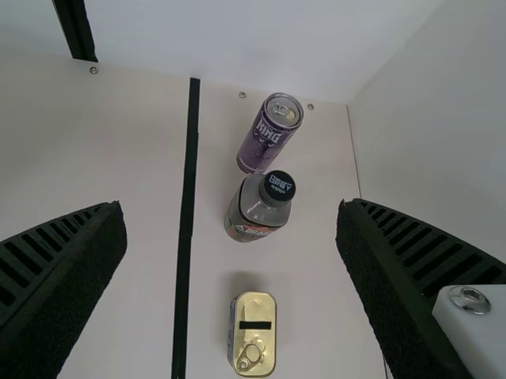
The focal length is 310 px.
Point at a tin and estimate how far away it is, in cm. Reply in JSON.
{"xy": [251, 327], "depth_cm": 39.8}
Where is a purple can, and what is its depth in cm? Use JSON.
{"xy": [278, 120], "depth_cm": 39.7}
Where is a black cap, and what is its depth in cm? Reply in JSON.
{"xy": [278, 183], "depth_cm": 34.7}
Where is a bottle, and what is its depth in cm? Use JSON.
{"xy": [261, 204], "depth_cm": 36.0}
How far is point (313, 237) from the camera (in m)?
0.518
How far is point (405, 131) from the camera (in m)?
0.486
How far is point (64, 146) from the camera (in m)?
0.460
